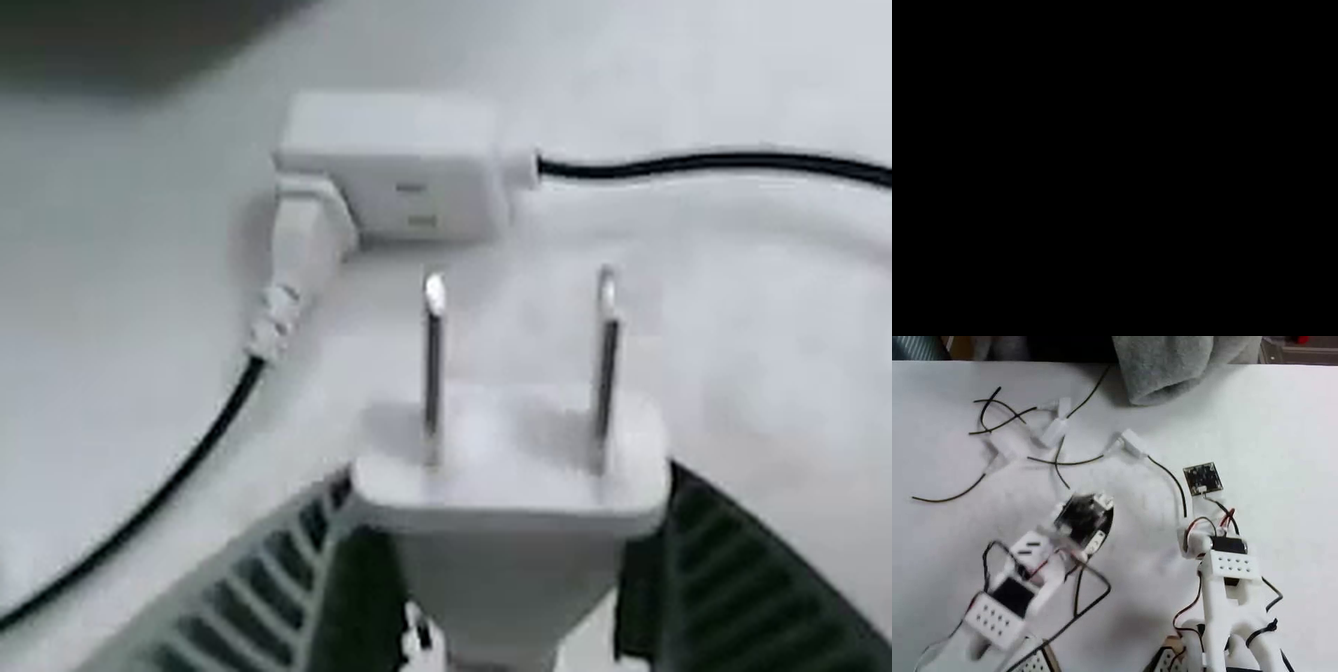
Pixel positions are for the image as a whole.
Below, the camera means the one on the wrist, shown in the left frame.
Input: Looking at this photo, what's the depth of the white socket seen at (403, 168)?
Output: Seen from the camera, the white socket seen at (403, 168) lies at a depth of 0.273 m.
Input: Looking at this photo, what's the depth of the point at (240, 458)?
Output: Seen from the camera, the point at (240, 458) lies at a depth of 0.253 m.
Input: Looking at this photo, what's the depth of the plug seen at (509, 477)?
Output: Seen from the camera, the plug seen at (509, 477) lies at a depth of 0.112 m.
Input: Looking at this photo, what's the depth of the point at (551, 580)?
Output: Seen from the camera, the point at (551, 580) lies at a depth of 0.116 m.
Input: Looking at this photo, what's the depth of the point at (143, 419)?
Output: Seen from the camera, the point at (143, 419) lies at a depth of 0.262 m.
Input: Looking at this photo, what's the depth of the point at (494, 97)?
Output: Seen from the camera, the point at (494, 97) lies at a depth of 0.289 m.
